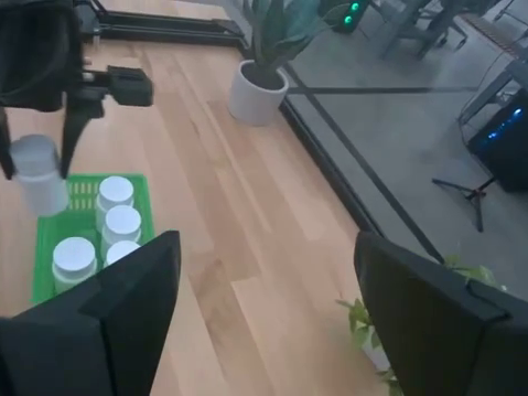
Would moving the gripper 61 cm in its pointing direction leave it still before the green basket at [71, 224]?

No.

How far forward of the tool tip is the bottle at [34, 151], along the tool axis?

19.2 cm.

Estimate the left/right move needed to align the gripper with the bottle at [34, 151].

Left 17.5 cm.

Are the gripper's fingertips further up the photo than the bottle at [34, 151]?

No.

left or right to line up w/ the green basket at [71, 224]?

Left.

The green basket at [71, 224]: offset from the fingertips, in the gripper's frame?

Left 20.3 cm, down 12.4 cm, forward 29.0 cm.

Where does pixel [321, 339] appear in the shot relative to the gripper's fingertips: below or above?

Below.

